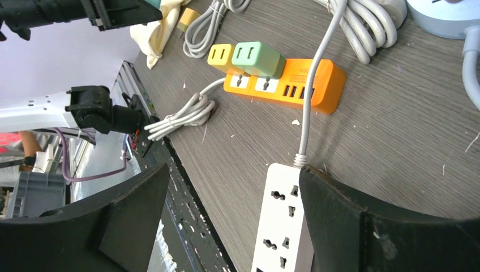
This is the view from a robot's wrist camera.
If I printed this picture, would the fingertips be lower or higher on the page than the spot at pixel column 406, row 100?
Lower.
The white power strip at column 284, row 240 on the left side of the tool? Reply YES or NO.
NO.
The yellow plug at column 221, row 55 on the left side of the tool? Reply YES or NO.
YES.
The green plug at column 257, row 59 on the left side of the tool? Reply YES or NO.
NO.
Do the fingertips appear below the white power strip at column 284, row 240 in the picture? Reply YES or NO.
NO.
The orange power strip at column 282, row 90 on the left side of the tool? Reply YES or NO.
NO.
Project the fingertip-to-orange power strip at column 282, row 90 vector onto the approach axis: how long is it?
5.2 inches.
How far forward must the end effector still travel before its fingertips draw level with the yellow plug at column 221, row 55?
7.1 inches.
